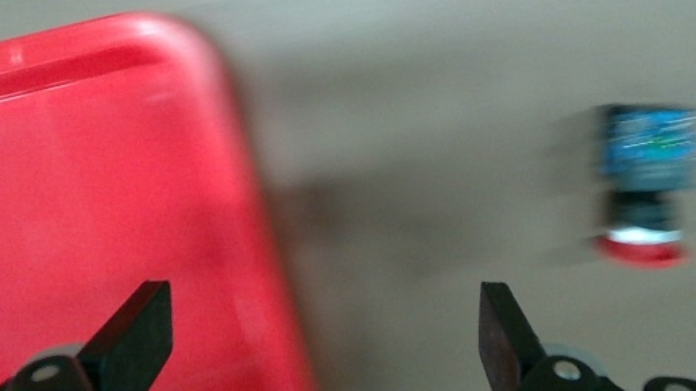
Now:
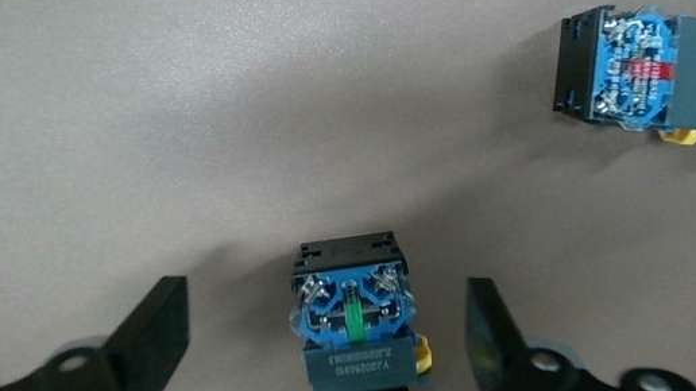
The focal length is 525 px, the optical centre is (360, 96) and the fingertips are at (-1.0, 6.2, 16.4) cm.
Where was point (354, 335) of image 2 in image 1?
[654, 154]
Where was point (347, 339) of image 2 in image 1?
[650, 156]
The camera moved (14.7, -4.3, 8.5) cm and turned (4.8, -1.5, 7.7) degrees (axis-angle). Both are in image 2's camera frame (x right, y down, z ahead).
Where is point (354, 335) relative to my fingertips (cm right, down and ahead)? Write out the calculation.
In image 1: (654, 154)
Lens distortion: small
Corrected for the turn = (654, 154) rotated by (-4.8, 1.5, -7.7) degrees = (684, 158)
Disparity in x = 684 - 354 = 330 px
Pixels from centre = 684 - 360 = 324 px
Depth = (focal length * move right - pixels from centre * move ahead) / disparity = (525 * 14.7 - 324 * 8.5) / 330 = (7717.5 - 2754) / 330 = 4963.5 / 330 = 15.0 cm
Right of the camera = (x - centre x) * depth / focal length = (354 - 360) * 15.0 / 525 = -0.2 cm
Down from the camera = (y - centre y) * depth / focal length = (335 - 96) * 15.0 / 525 = 6.8 cm
Offset = (right, down, depth) - fingertips = (-0.2, 6.8, 15.0) - (-1.0, 6.2, 16.4) = (0.8, 0.6, -1.4) cm
Between the fingers? yes
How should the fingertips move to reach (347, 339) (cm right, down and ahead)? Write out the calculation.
In image 1: (650, 156)
Lens distortion: small
Corrected for the turn = (650, 156) rotated by (-4.8, 1.5, -7.7) degrees = (680, 161)
Disparity in x = 680 - 347 = 333 px
Pixels from centre = 680 - 360 = 320 px
Depth = (focal length * move right - pixels from centre * move ahead) / disparity = (525 * 14.7 - 320 * 8.5) / 333 = (7717.5 - 2720) / 333 = 4997.5 / 333 = 15.0 cm
Right of the camera = (x - centre x) * depth / focal length = (347 - 360) * 15.0 / 525 = -0.4 cm
Down from the camera = (y - centre y) * depth / focal length = (339 - 96) * 15.0 / 525 = 6.9 cm
Offset = (right, down, depth) - fingertips = (-0.4, 6.9, 15.0) - (-1.0, 6.2, 16.4) = (0.6, 0.7, -1.4) cm
Between the fingers? yes
